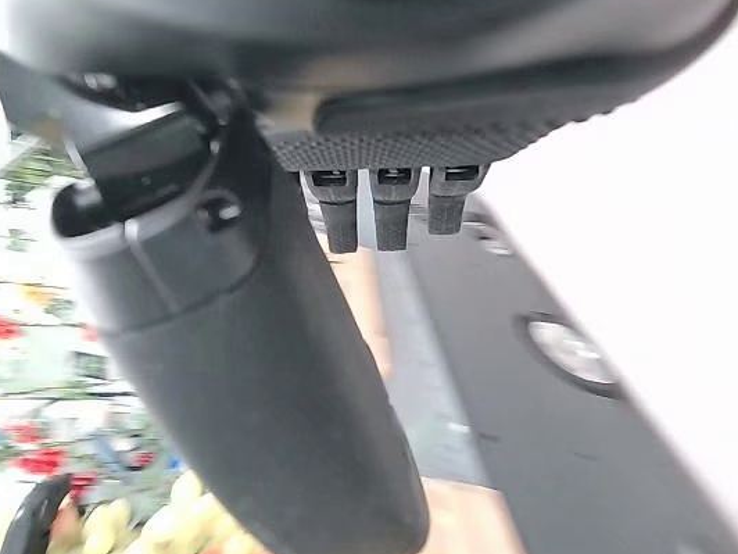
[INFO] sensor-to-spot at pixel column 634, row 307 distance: 76.8 centimeters
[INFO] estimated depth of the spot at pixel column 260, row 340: 6.0 centimeters
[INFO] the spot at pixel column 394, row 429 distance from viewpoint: 9.0 centimeters
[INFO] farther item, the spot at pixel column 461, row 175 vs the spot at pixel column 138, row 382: the spot at pixel column 461, row 175
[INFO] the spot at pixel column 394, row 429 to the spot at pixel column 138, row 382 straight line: 5.3 centimeters
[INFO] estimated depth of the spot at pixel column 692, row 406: 65.2 centimeters
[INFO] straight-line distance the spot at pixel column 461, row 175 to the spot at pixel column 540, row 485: 50.3 centimeters
